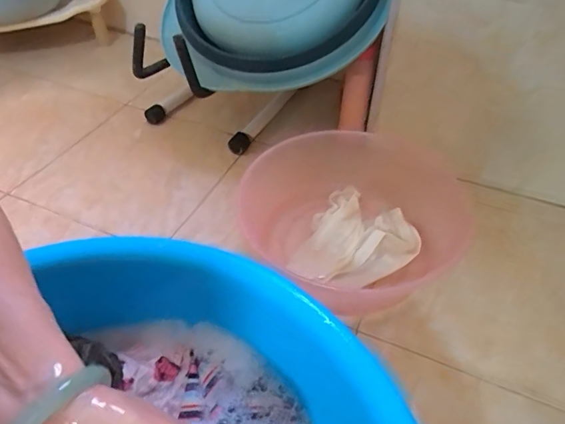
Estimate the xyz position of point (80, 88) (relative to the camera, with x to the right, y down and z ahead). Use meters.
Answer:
(-0.435, -0.266, 0.913)

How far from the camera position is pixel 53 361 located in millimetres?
258

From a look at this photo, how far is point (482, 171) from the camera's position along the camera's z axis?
0.742m

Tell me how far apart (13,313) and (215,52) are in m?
0.498

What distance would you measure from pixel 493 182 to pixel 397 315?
34.6 cm

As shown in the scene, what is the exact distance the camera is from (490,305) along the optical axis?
545mm

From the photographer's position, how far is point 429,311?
0.547 m

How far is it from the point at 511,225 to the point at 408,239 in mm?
176

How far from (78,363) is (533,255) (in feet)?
1.943

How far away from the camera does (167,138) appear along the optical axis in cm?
81.7

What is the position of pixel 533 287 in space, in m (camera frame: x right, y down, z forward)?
(0.331, 0.100, 0.560)

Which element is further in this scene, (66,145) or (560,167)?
(66,145)

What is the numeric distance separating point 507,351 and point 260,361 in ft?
0.999

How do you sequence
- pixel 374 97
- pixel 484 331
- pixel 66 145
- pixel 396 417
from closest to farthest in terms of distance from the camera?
pixel 396 417, pixel 484 331, pixel 374 97, pixel 66 145

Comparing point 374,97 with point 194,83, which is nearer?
point 194,83

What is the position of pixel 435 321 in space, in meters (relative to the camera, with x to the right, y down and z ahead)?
(0.194, 0.138, 0.536)

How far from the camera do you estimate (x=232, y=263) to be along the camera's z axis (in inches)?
15.03

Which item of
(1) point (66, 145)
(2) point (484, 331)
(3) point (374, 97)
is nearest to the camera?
(2) point (484, 331)

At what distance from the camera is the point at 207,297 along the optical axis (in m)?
0.397

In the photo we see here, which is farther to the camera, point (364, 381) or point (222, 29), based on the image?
point (222, 29)

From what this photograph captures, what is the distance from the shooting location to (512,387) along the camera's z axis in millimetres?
475

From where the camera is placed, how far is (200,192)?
28.36 inches

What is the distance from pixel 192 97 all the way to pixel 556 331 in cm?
74.2
